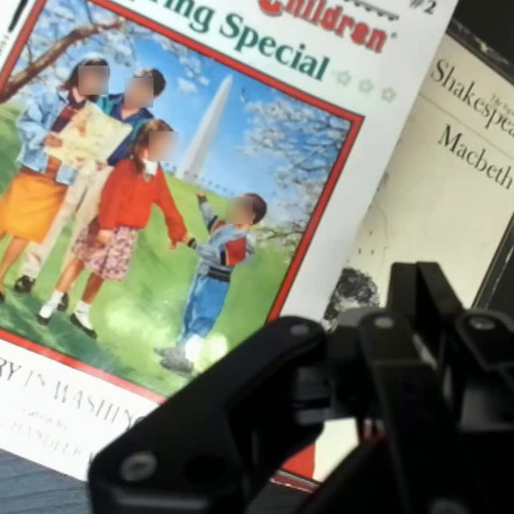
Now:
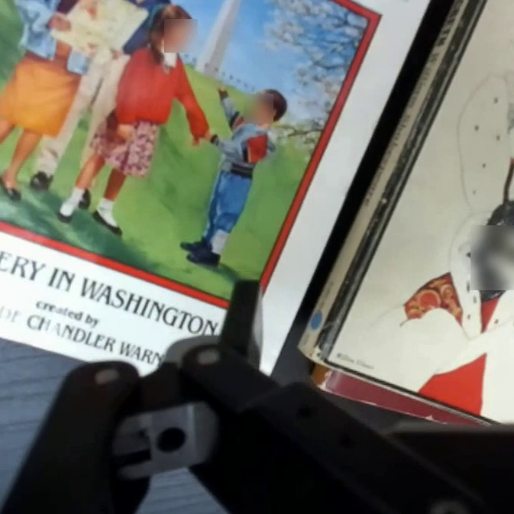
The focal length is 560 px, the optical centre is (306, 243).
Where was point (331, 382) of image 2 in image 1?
hidden
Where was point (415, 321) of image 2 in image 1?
hidden
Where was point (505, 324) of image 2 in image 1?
hidden
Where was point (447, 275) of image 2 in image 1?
hidden
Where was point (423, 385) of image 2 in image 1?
hidden
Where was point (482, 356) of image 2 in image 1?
hidden
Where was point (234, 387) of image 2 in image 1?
on the gripper
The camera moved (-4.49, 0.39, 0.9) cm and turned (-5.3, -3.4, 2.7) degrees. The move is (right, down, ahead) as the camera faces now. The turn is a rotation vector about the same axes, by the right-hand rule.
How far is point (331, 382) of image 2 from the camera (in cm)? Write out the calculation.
Same point in image 1: hidden, so can't triangulate
Depth by eye ≈ 18.5 cm
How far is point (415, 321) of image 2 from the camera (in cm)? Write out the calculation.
Same point in image 1: hidden, so can't triangulate
Depth by eye ≈ 19.1 cm
